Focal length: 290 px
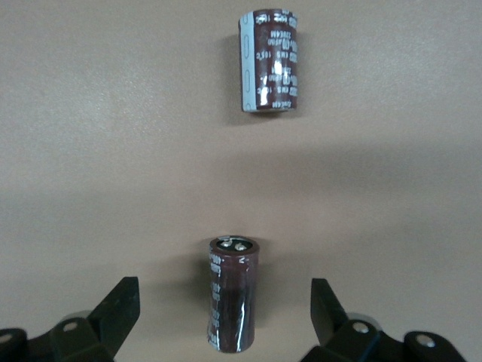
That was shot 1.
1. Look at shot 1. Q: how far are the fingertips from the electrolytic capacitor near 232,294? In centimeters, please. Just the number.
0.5
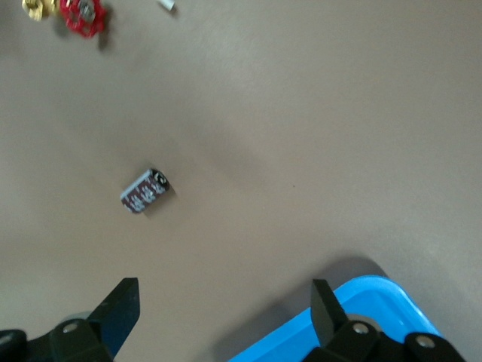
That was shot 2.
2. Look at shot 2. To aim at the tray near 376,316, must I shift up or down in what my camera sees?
down
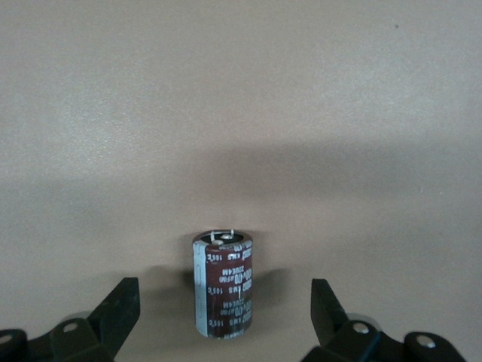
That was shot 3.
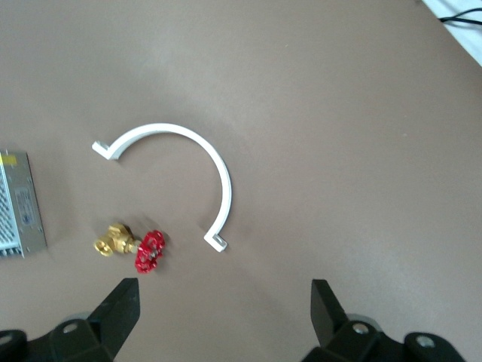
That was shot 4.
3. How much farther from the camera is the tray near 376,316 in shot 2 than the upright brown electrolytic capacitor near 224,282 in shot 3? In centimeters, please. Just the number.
16.9
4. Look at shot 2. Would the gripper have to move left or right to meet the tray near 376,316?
right
